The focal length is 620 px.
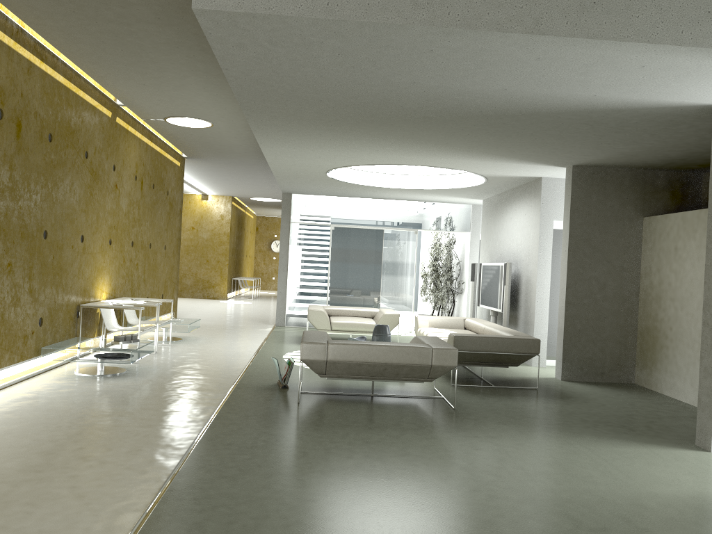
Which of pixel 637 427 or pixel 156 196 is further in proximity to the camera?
pixel 156 196

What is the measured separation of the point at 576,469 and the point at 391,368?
6.65 ft

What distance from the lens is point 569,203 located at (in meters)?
7.74

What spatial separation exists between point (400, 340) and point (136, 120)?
18.8ft

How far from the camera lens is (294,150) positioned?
25.3ft

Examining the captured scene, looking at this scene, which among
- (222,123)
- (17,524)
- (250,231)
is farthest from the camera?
(250,231)

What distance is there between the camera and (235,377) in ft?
22.2

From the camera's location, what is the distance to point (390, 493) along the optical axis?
3.55 meters

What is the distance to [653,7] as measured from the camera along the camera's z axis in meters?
3.64

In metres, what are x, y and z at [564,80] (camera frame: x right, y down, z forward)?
(1.49, -1.33, 4.40)

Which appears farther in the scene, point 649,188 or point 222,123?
point 222,123

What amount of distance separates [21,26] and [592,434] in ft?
20.3

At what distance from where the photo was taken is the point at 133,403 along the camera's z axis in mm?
5366

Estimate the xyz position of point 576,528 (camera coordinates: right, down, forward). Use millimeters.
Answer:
(1139, 1354, 3190)

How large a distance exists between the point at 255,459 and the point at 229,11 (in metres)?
2.76

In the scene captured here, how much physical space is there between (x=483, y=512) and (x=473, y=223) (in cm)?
981

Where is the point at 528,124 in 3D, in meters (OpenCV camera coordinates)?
(1.61, -1.33, 5.76)

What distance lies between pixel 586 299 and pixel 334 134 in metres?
3.79

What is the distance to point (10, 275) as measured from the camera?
223 inches

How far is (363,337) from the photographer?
339 inches

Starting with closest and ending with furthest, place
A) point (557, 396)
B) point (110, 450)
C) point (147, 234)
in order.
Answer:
point (110, 450)
point (557, 396)
point (147, 234)

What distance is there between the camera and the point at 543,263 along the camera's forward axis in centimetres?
877

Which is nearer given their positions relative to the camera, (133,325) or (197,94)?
(197,94)
